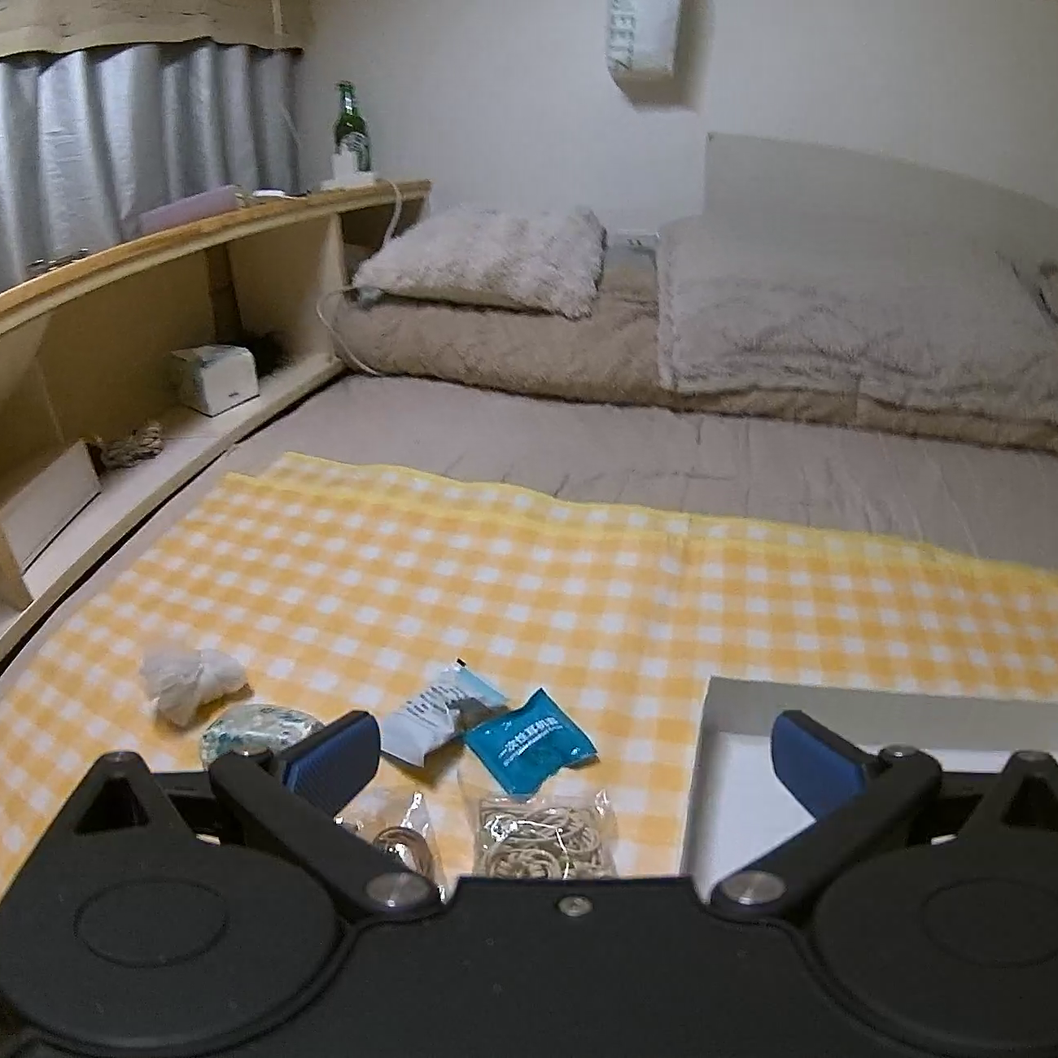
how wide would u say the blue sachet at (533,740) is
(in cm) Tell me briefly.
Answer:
Side to side, the width of the blue sachet at (533,740) is about 6.4 cm.
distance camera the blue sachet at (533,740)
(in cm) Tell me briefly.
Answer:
The blue sachet at (533,740) sits 37.7 cm from the camera.
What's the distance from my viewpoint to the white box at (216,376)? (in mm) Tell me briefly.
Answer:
The depth of the white box at (216,376) is 734 mm.
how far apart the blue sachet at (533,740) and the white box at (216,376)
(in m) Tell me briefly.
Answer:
distance from the blue sachet at (533,740) to the white box at (216,376) is roughly 0.727 m
